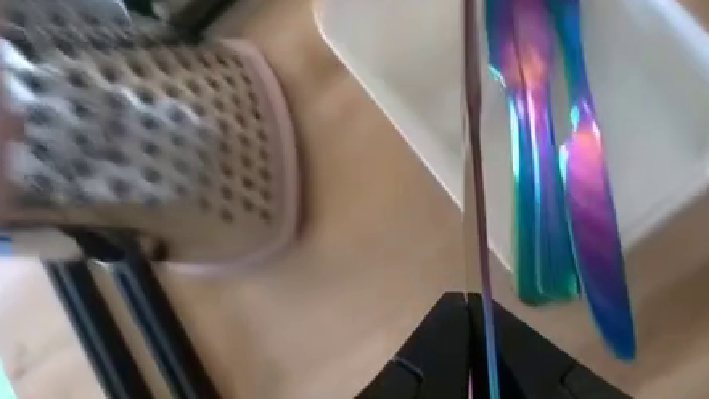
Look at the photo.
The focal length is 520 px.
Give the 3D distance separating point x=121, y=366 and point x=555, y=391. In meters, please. It comes to 0.424 m.
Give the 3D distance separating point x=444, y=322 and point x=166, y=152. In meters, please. It comes to 0.218 m.
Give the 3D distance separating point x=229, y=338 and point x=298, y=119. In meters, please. It comes to 0.168 m.
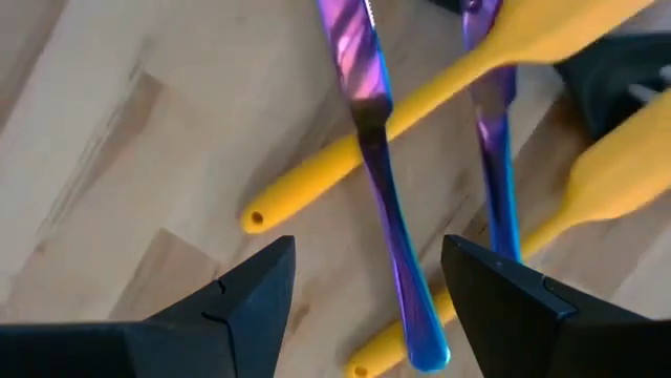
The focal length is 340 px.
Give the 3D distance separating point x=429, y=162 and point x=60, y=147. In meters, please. It comes to 0.183 m.
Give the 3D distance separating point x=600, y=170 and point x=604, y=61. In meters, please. It comes to 0.048 m.
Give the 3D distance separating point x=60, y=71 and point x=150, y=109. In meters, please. It comes to 0.046 m.
